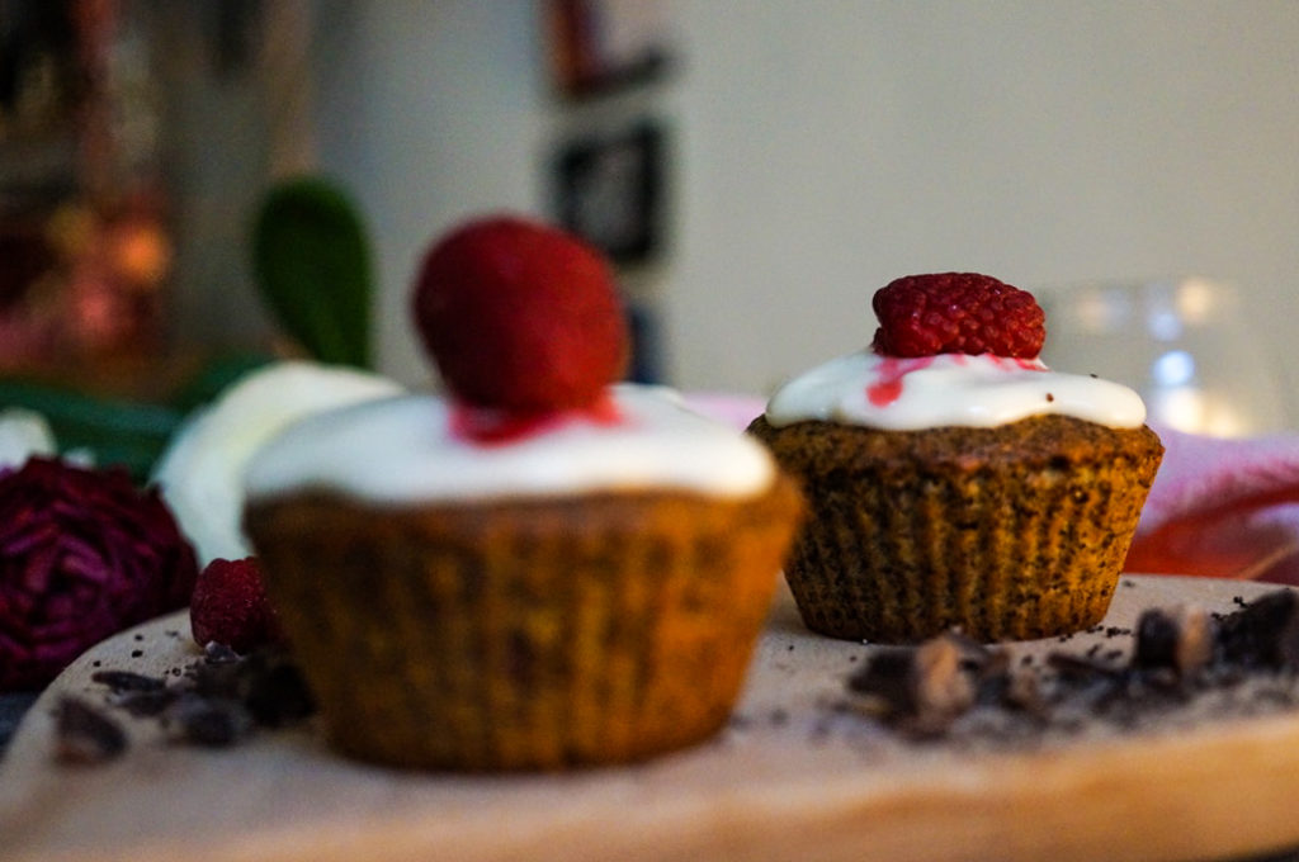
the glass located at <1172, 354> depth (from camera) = 46.9 centimeters
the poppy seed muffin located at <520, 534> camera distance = 24.4 centimeters
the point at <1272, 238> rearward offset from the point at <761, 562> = 25.5 centimeters
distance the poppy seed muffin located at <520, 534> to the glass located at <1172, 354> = 26.5 centimeters
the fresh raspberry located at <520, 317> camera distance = 25.4 centimeters
